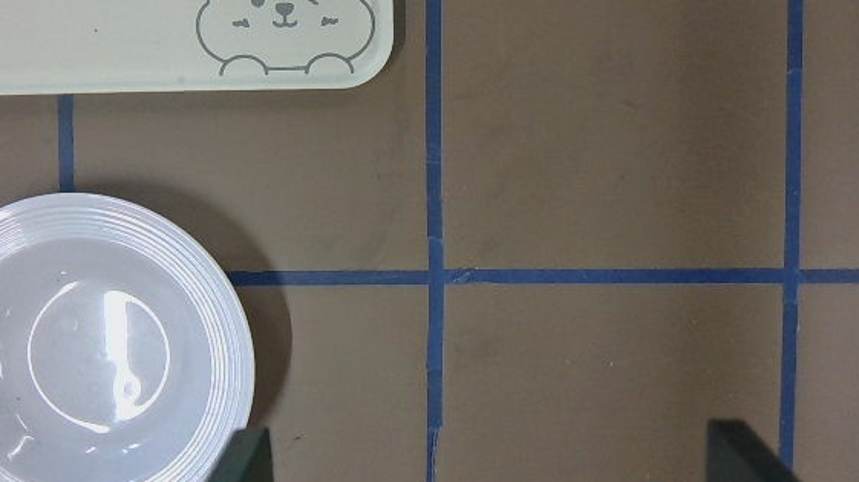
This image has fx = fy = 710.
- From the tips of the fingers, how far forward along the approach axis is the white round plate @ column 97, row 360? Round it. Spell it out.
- Thirty-one centimetres.
